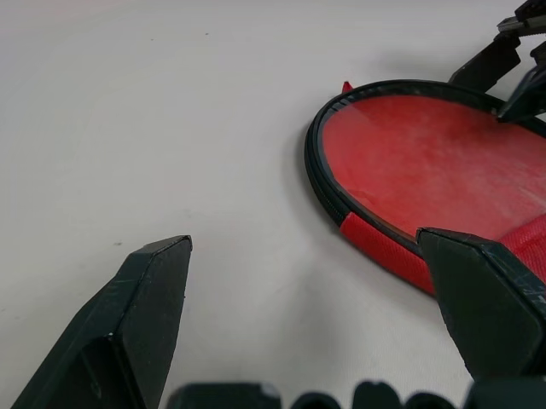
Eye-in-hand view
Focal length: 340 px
From the lens, the spot at pixel (177, 152) is about 7.9 inches away.
Of the spot at pixel (166, 331) and the spot at pixel (436, 185), the one sitting further away is the spot at pixel (436, 185).
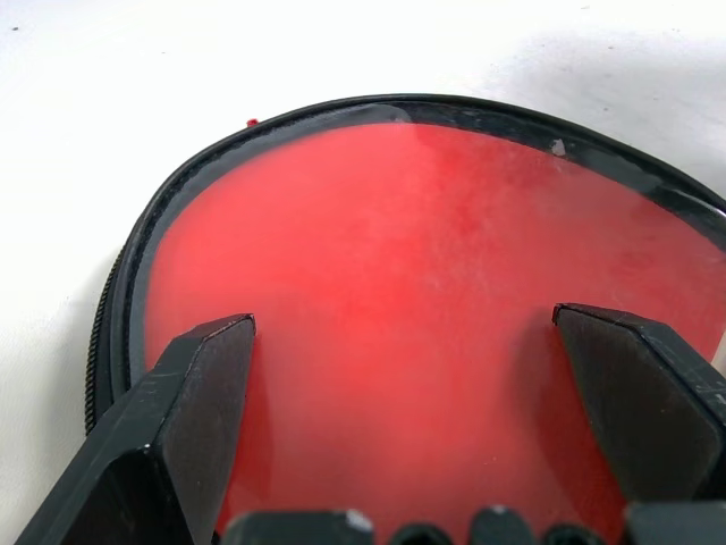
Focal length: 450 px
From the lens, the spot at pixel (276, 460) is about 3.5 inches away.
Of the spot at pixel (387, 221) and the spot at pixel (108, 400), the one sitting further away is the spot at pixel (387, 221).
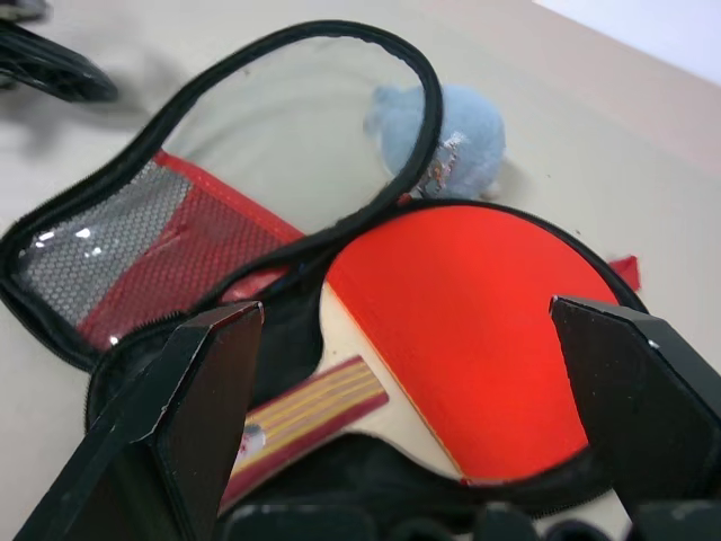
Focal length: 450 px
From the lens, the spot at pixel (85, 200) is about 9.8 inches away.
Of the spot at pixel (670, 406) and the spot at pixel (290, 453), the one sitting further away is the spot at pixel (290, 453).
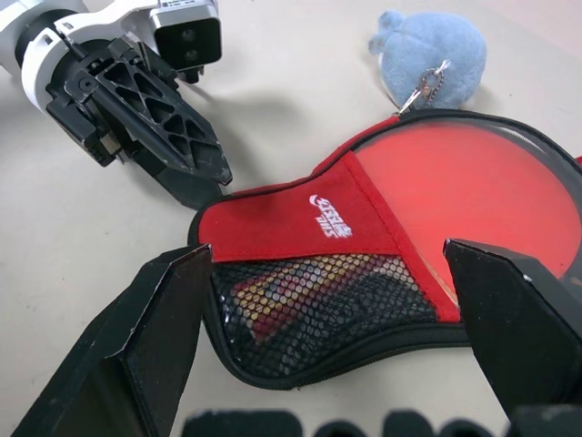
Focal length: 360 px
From the lens, the spot at pixel (97, 261) is about 7.9 inches away.
Of the spot at pixel (147, 112) and the spot at pixel (433, 82), the one sitting further away is the spot at pixel (433, 82).
